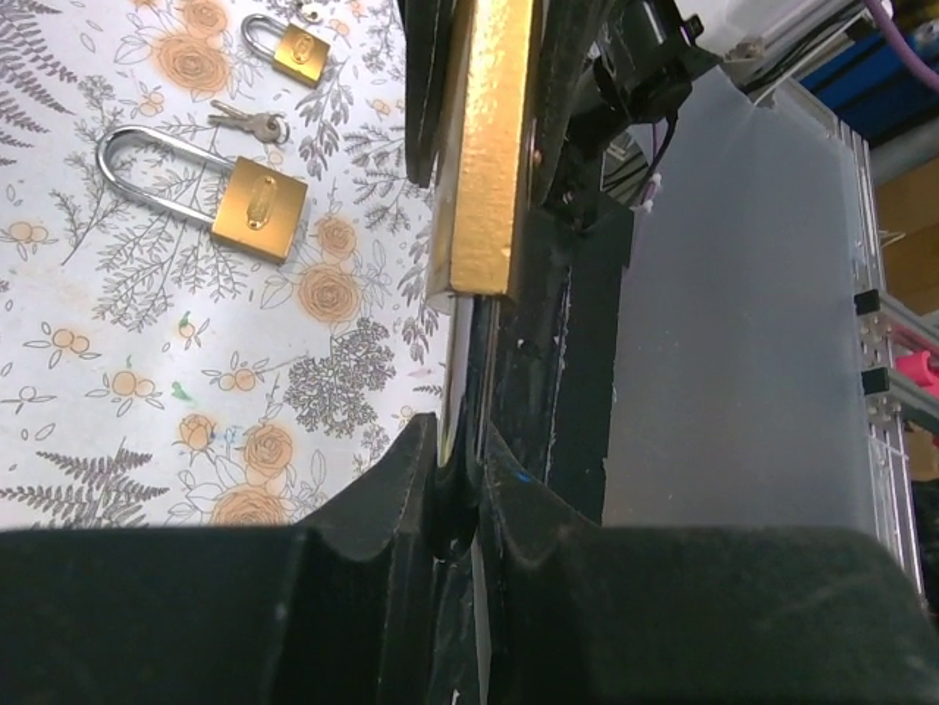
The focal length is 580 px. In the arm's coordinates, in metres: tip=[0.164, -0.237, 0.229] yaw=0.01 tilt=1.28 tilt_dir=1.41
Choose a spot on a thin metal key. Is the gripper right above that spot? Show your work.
Thin metal key: pixel (269, 125)
Spot straight below the gripper: (278, 505)
Error right in the picture ≈ -0.036 m
Error up in the picture ≈ 0.242 m
Picture right, in the arm's axes = (cos(yaw), sin(yaw)) = (cos(0.01), sin(0.01)) = (1.000, 0.010)
Picture up, in the arm's axes = (-sin(yaw), cos(yaw)) = (-0.010, 1.000)
Move = error right × picture right + error up × picture up = -0.036 × (1.000, 0.010) + 0.242 × (-0.010, 1.000) = (-0.038, 0.242) m
New position = tip + move = (0.164, -0.237) + (-0.038, 0.242) = (0.126, 0.005) m
Length of the move = √((-0.038)² + 0.242²) = 0.245 m
Lined up (within 0.02 m)? 0.245 ≥ 0.02, so no
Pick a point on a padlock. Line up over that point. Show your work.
Padlock: pixel (258, 213)
Spot straight below the gripper: (278, 505)
Error right in the picture ≈ -0.034 m
Error up in the picture ≈ 0.167 m
Picture right, in the arm's axes = (cos(yaw), sin(yaw)) = (cos(0.01), sin(0.01)) = (1.000, 0.010)
Picture up, in the arm's axes = (-sin(yaw), cos(yaw)) = (-0.010, 1.000)
Move = error right × picture right + error up × picture up = -0.034 × (1.000, 0.010) + 0.167 × (-0.010, 1.000) = (-0.036, 0.167) m
New position = tip + move = (0.164, -0.237) + (-0.036, 0.167) = (0.128, -0.070) m
Length of the move = √((-0.036)² + 0.167²) = 0.171 m
Lined up to begin with (within 0.02 m)? 0.171 ≥ 0.02, so no
